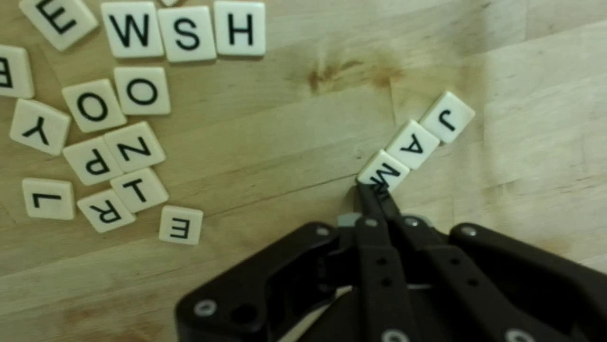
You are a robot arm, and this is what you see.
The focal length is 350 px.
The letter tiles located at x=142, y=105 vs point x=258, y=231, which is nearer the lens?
the letter tiles located at x=142, y=105
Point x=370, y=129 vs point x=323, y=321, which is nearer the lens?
point x=323, y=321
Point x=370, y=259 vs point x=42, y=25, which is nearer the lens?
point x=370, y=259
